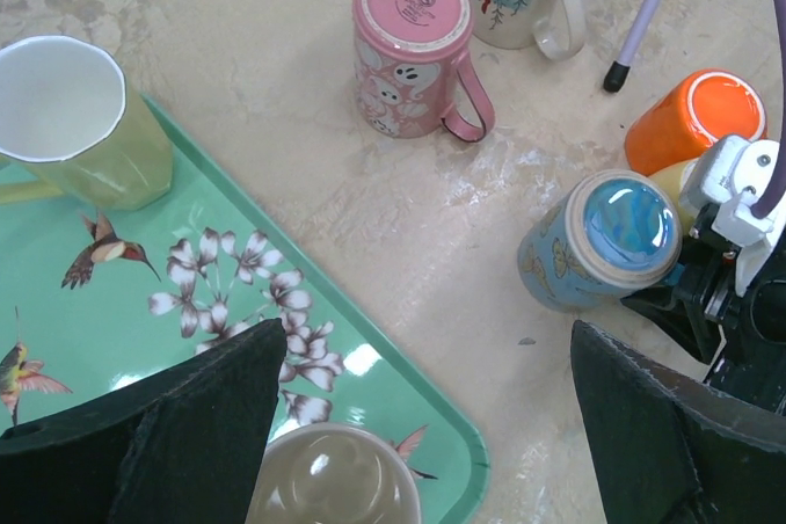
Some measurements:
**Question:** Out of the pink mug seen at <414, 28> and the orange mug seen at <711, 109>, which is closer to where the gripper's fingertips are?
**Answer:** The pink mug

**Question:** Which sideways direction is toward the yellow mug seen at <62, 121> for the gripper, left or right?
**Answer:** Left

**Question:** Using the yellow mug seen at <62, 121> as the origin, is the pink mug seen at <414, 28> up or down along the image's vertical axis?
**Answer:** Up

